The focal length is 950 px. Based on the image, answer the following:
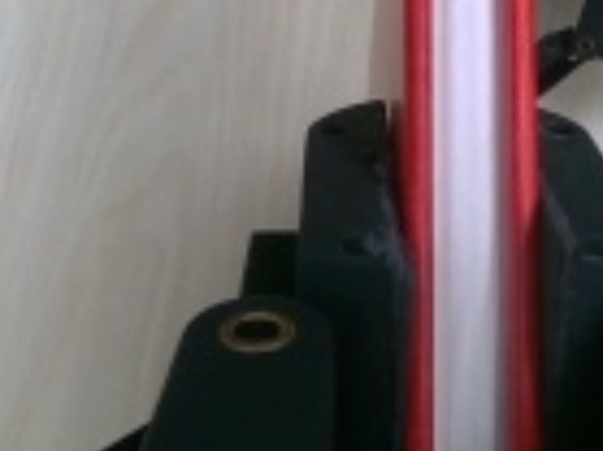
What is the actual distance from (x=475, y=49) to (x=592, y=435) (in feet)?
0.122

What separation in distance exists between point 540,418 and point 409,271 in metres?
0.018

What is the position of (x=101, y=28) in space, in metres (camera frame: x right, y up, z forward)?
(-0.072, 0.072, 0.341)

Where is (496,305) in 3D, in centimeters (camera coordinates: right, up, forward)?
(1.8, -0.7, 8.8)

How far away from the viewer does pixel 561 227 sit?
0.271 ft

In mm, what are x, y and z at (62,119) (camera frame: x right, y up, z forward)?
(-84, 38, 337)

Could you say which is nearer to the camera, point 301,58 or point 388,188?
point 388,188

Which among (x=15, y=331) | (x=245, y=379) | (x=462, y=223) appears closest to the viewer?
(x=245, y=379)

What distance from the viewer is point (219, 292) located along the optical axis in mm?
329

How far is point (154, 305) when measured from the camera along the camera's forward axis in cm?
32.8

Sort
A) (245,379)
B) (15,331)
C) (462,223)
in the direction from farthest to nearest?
(15,331) > (462,223) > (245,379)

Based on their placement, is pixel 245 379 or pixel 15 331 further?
pixel 15 331

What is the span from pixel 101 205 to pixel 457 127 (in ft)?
0.843

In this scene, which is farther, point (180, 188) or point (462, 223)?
point (180, 188)

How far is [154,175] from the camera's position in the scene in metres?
0.334

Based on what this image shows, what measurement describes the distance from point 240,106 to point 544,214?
0.840ft

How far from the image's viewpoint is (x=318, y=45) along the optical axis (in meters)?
0.338

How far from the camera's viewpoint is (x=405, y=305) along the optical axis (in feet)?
0.277

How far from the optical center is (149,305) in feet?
1.077

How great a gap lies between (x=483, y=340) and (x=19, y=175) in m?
0.274

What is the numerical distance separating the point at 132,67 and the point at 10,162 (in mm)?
54

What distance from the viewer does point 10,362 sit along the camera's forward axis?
0.327 meters

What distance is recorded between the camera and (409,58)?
0.294 feet
